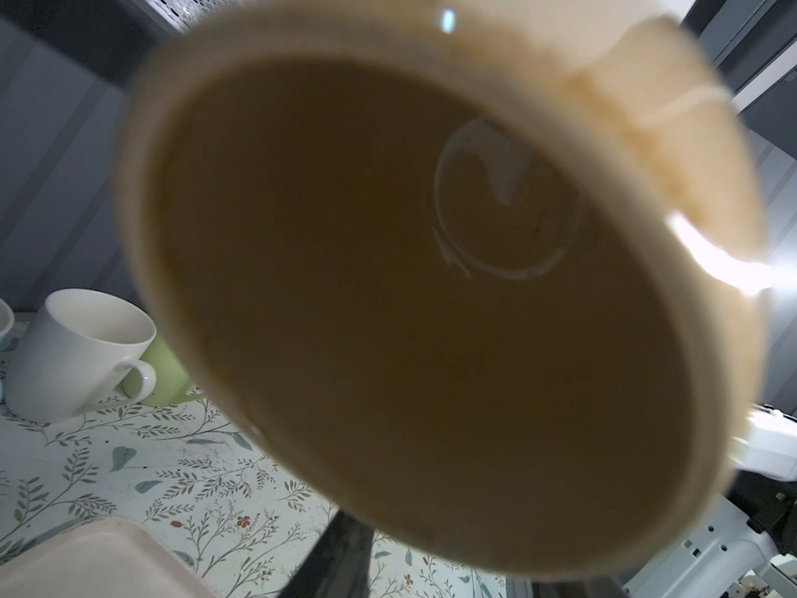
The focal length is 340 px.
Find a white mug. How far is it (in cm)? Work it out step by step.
Position in the image: (85, 341)
Edge pixels: (79, 414), (80, 289)
Span in pixels = √((80 - 79)² + (414 - 289)²) = 125 px
Real span ≈ 11.5 cm
Distance from the camera = focal length · real span / span in pixels = 340 · 11.5 / 125 = 31.3 cm
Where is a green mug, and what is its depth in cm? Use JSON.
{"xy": [172, 387], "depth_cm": 40.2}
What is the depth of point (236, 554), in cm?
33.9
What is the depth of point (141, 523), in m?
0.29
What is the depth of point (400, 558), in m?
0.47
